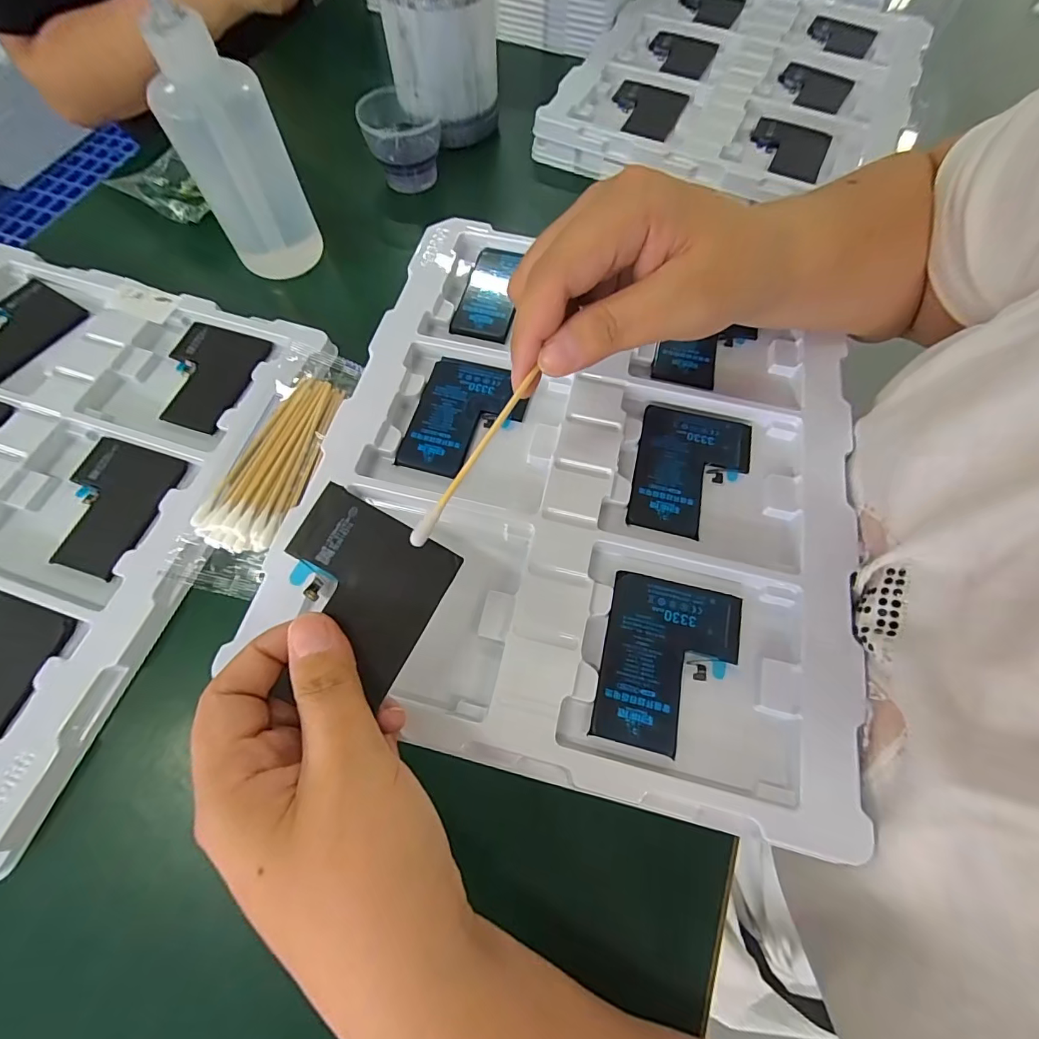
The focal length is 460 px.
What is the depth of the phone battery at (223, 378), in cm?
30.7
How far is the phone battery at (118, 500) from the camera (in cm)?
26.8
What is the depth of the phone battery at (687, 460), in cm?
25.2
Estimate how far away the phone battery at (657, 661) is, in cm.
21.3
